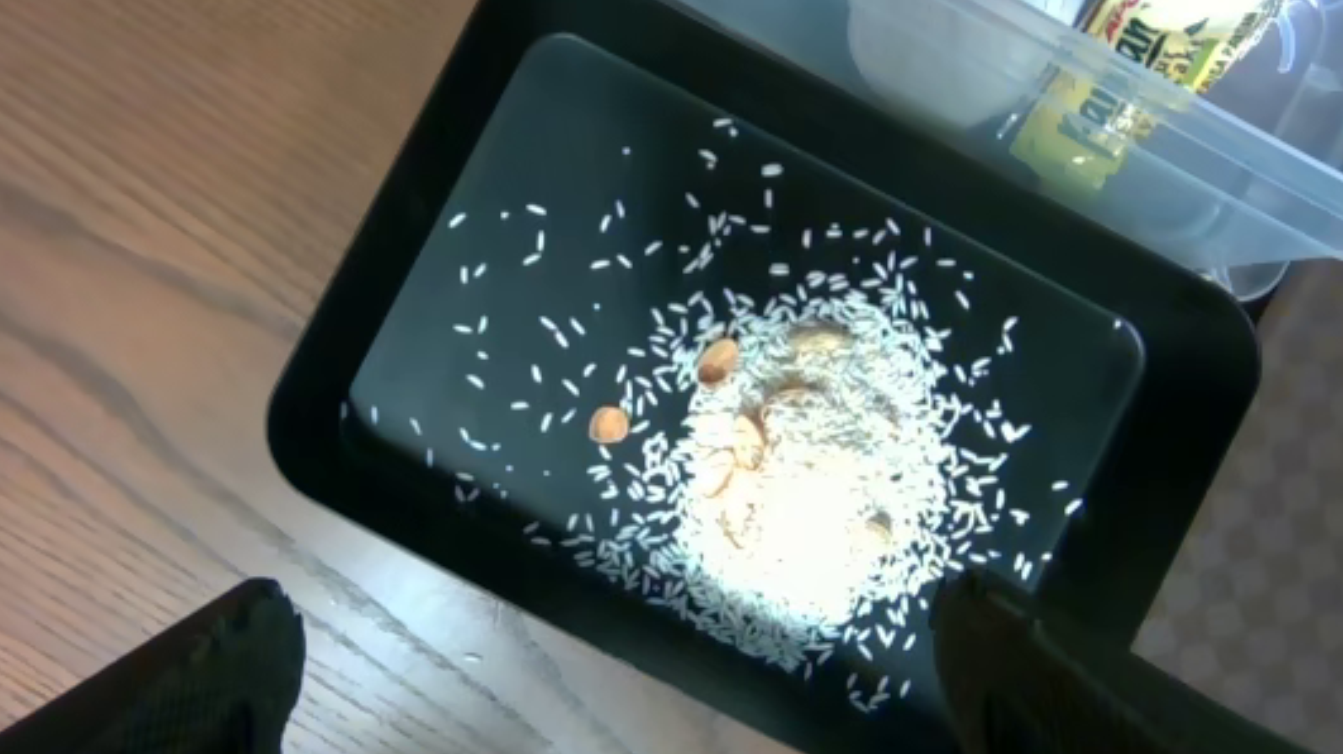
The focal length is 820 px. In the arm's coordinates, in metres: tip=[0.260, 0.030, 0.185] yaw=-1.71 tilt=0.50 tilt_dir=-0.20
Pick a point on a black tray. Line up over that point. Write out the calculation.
Black tray: at (588, 74)
Going straight down, the gripper lands at: (587, 449)
Error right in the image ~ -0.001 m
Error up in the image ~ 0.132 m
Image right, in the arm's axes = (cos(yaw), sin(yaw)) = (cos(-1.71), sin(-1.71)) = (-0.139, -0.990)
Image up, in the arm's axes = (-sin(yaw), cos(yaw)) = (0.990, -0.139)
Move = error right * image right + error up * image up = -0.001 * (-0.139, -0.990) + 0.132 * (0.990, -0.139) = (0.131, -0.017) m
Goal = tip + move = (0.260, 0.030) + (0.131, -0.017) = (0.391, 0.013) m
Length of the move = sqrt(0.131**2 + (-0.017)**2) = 0.132 m
Lined up already (within 0.02 m)? 0.132 >= 0.02, so no
